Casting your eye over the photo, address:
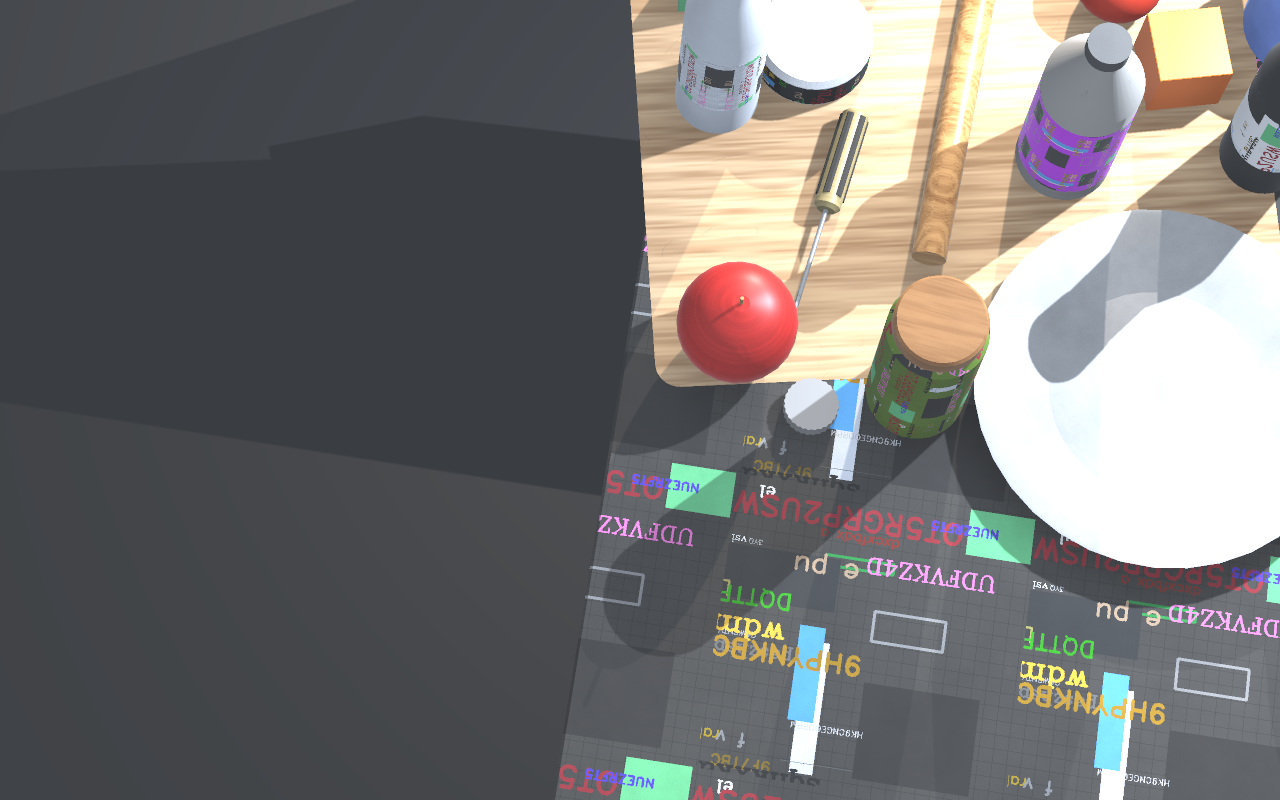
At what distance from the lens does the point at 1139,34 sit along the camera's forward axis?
7.527 feet

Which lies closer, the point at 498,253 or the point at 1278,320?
the point at 1278,320

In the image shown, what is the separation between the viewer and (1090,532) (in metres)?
2.177

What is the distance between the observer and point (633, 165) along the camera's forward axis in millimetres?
3050

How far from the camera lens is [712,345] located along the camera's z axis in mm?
2161

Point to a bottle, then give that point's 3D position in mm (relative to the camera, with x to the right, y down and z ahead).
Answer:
[1080, 113], at (297, -193, 2144)

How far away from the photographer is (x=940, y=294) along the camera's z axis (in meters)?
2.084

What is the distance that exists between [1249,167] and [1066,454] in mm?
246

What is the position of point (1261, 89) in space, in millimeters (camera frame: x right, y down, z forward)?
(422, -211, 2164)

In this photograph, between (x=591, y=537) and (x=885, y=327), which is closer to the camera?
(x=885, y=327)

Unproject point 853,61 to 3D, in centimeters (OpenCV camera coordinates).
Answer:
(15.2, -24.1, 226.4)

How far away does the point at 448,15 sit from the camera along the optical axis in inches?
121.72

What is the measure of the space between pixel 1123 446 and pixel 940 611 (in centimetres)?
17.6

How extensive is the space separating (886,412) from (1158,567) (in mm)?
213

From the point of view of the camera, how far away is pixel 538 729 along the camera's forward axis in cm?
287.2

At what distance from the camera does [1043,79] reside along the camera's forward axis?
7.095 feet

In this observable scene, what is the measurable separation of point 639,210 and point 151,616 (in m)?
0.599

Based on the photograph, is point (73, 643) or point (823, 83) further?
point (73, 643)

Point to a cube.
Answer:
[1184,58]
